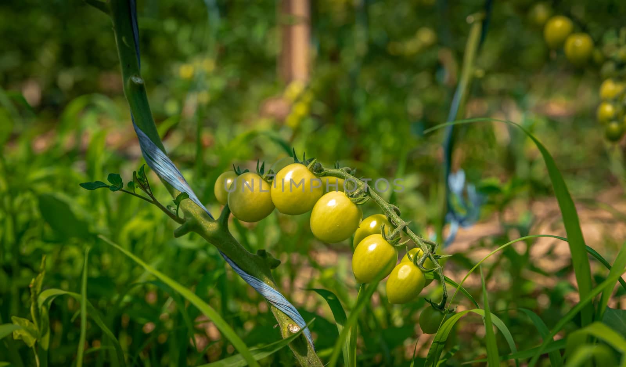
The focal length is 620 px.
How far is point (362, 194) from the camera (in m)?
0.41
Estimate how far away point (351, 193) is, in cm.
41.0
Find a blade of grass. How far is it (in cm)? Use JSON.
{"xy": [565, 212], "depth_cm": 41.2}
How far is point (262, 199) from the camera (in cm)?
42.8
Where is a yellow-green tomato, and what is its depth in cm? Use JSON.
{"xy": [334, 217], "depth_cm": 40.6}
